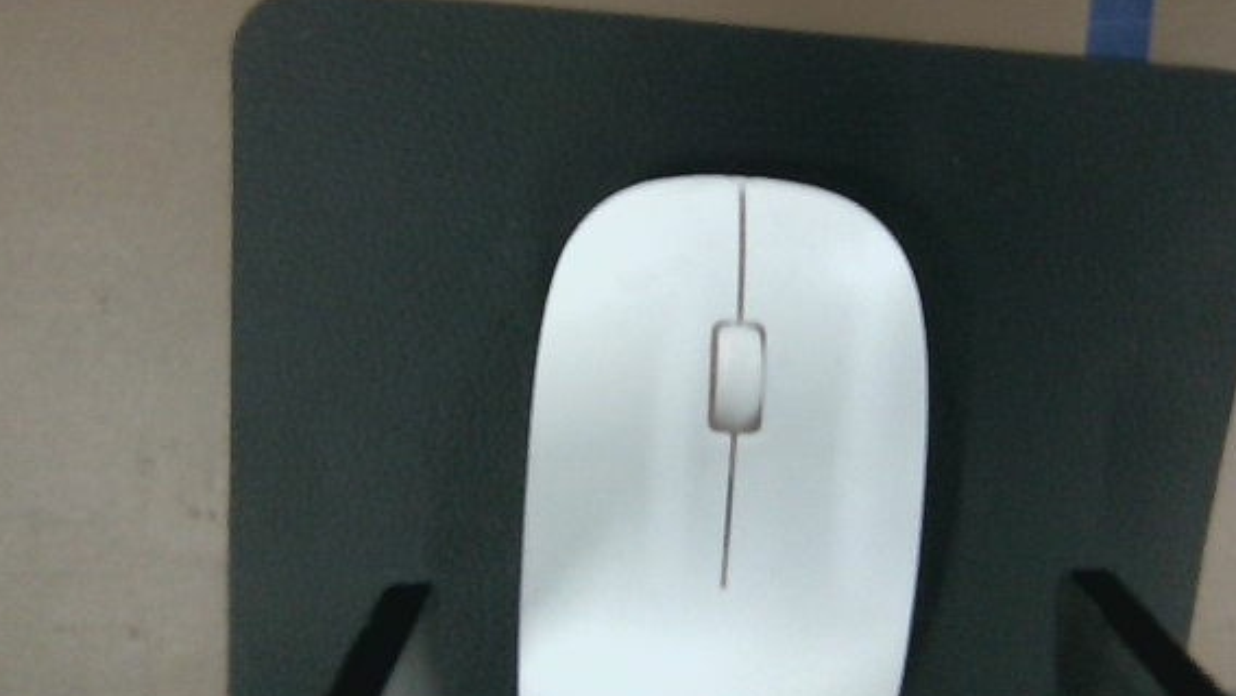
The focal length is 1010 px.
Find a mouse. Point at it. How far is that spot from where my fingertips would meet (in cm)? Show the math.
Where the fingertips would meet: at (741, 601), depth ≈ 16.0 cm
Mouse: at (729, 433), depth ≈ 14.3 cm
Forward = object depth − fingertip depth = 14.3 − 16.0 = -1.7 cm
Right of the fingertips ≈ -0.3 cm
Down from the fingertips ≈ -3.0 cm
Distance = √(forward² + right² + down²) = √((-1.7)² + (-0.3)² + (-3.0)²) = 3.5 cm
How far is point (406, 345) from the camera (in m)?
0.162
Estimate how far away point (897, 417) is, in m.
0.146
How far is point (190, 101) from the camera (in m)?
0.155
